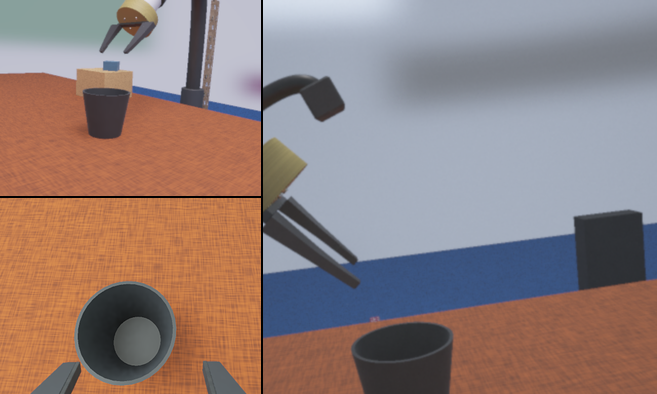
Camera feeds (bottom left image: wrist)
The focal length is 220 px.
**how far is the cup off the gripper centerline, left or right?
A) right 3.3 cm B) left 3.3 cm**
B

